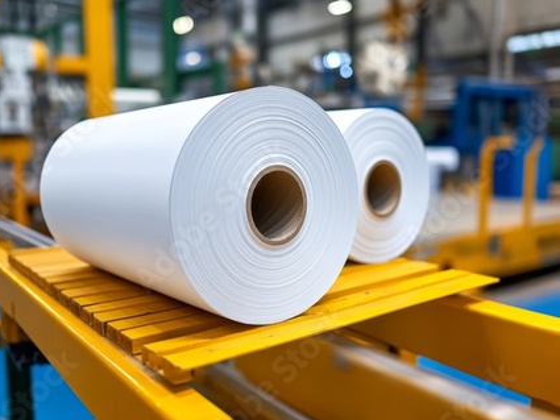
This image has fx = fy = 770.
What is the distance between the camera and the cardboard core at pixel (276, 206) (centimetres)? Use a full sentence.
From the lens, the cardboard core at pixel (276, 206) is about 93.1 cm away.
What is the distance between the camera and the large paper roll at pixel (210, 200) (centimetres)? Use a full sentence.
From the lens, the large paper roll at pixel (210, 200) is about 82.6 cm away.
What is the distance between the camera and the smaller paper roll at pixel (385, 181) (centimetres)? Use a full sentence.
From the lens, the smaller paper roll at pixel (385, 181) is about 110.1 cm away.
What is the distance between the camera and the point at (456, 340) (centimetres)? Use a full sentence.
From the lens, the point at (456, 340) is about 96.7 cm away.
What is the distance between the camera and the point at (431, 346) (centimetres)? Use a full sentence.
From the lens, the point at (431, 346) is about 100.1 cm away.
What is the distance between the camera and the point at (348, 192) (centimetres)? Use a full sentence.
From the lens, the point at (348, 192) is about 92.7 cm away.
